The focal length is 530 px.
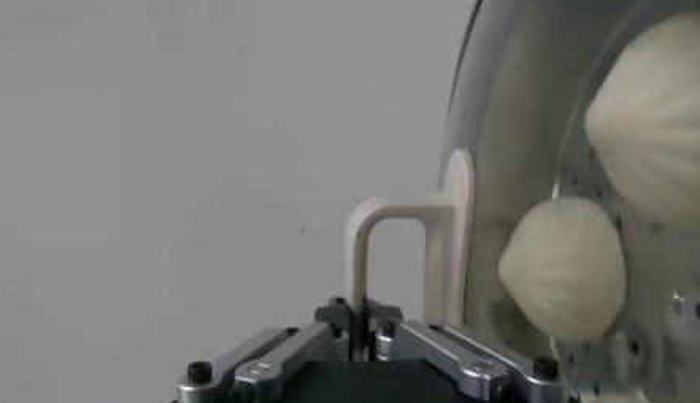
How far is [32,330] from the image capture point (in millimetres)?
569

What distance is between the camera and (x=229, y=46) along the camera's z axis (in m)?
0.528

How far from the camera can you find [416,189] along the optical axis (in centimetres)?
56.3

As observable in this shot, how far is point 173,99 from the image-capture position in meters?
0.533

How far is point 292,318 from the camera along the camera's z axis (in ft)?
1.918

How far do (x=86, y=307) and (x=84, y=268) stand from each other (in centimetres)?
4.4

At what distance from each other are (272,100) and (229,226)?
0.142m

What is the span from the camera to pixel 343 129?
1.795 ft

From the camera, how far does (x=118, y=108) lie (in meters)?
0.532

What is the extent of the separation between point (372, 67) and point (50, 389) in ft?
1.678

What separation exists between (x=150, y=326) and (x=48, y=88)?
0.277 m

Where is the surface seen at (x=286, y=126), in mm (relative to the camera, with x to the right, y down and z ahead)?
(-67, -79, 544)

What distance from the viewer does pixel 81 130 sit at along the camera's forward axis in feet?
1.751

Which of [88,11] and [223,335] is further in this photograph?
[223,335]

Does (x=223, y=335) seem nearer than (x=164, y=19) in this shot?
No

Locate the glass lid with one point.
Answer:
[515, 83]

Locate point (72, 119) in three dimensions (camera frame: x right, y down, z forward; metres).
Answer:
(-0.291, -0.085, 0.531)
